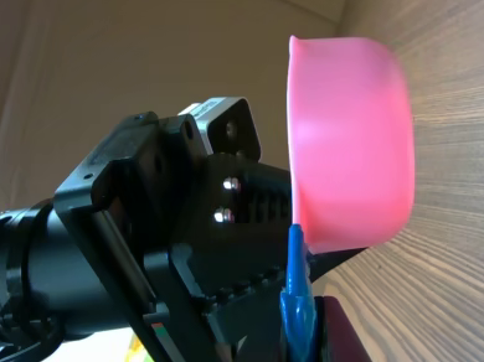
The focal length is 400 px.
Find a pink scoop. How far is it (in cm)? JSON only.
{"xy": [350, 118], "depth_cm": 10.9}
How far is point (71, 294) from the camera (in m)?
0.142
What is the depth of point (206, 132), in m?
0.197
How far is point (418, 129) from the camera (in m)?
0.468
